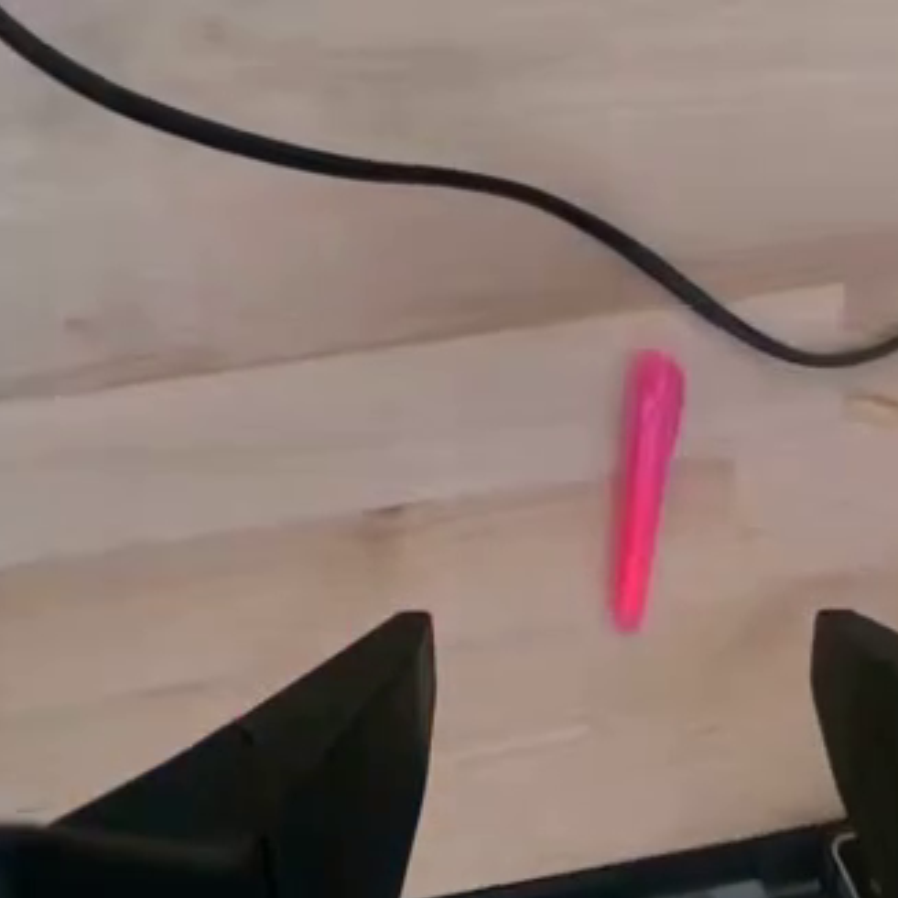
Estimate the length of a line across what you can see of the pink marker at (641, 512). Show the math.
True size ≈ 9.0 cm
Opposite edges: (628, 633), (659, 352)
Apparent size = √((659 − 628)² + (633 − 352)²) = 283 px
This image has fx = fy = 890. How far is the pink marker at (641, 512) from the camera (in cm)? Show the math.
Depth = focal length × true size / apparent size = 890 × 9.0 / 283 = 28.3 cm
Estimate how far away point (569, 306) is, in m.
0.245
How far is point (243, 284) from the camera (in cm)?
23.1
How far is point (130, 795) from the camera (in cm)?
6.2
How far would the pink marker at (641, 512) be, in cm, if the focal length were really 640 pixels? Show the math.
Depth = focal length × true size / apparent size = 640 × 9.0 / 283 = 20.4 cm
